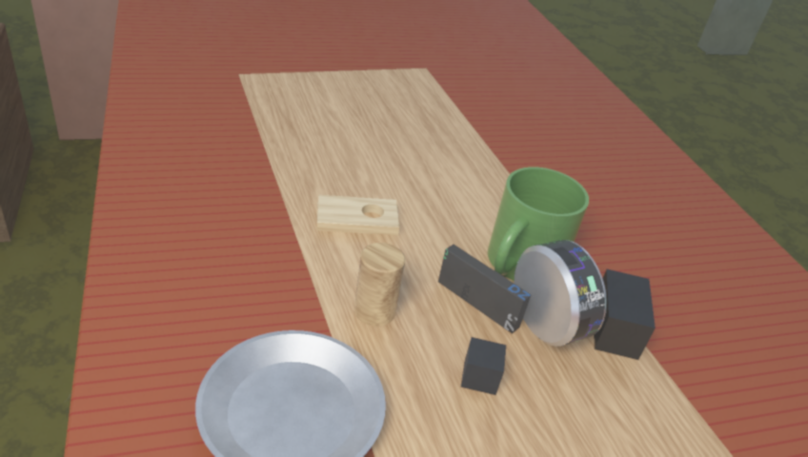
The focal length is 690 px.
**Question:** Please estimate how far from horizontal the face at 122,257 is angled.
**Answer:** about 0 deg

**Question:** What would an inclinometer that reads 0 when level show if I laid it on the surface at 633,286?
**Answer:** about 0 deg

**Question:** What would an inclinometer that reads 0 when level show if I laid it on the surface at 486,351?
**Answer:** about 0 deg

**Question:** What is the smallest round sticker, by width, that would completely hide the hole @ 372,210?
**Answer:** about 1 inch

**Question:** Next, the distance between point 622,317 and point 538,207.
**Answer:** about 6 inches

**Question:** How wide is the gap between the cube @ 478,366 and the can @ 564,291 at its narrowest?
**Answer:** about 2 inches

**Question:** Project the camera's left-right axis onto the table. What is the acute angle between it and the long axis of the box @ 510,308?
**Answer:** about 42 deg

